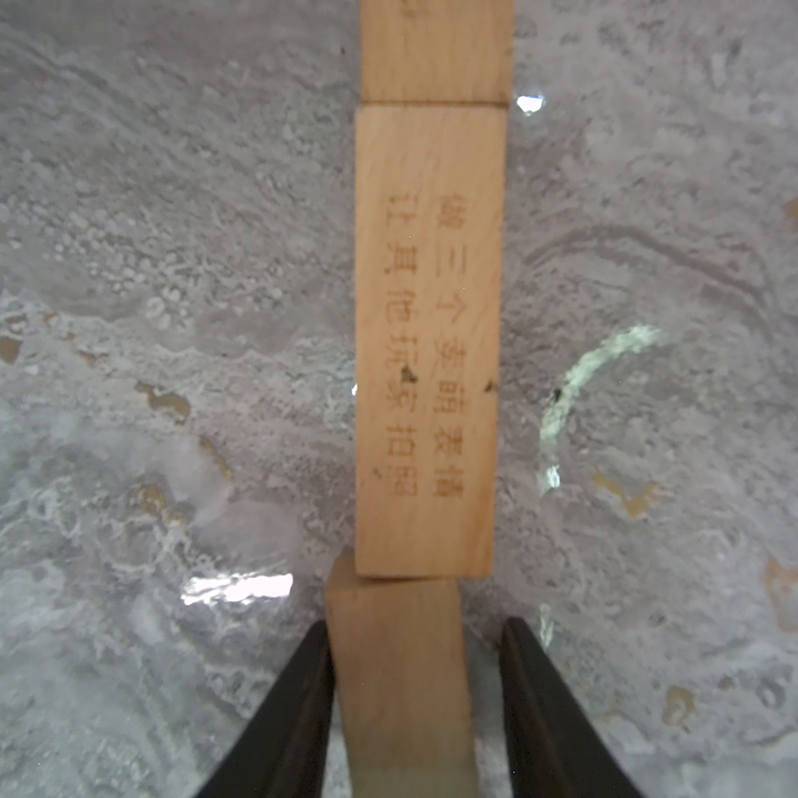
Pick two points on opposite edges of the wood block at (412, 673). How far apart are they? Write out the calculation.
True size ≈ 2.4 cm
Endpoints: (336, 682), (467, 667)
Size in pixels = √((467 − 336)² + (682 − 667)²) = 132 px
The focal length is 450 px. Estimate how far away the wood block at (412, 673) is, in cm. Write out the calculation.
Depth = focal length × true size ÷ size in pixels = 450 × 2.4 ÷ 132 = 8.2 cm
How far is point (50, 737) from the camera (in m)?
0.10
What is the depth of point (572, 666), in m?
0.10
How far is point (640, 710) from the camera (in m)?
0.10
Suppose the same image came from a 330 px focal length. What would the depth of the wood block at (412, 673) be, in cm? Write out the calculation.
Depth = focal length × true size ÷ size in pixels = 330 × 2.4 ÷ 132 = 6.0 cm
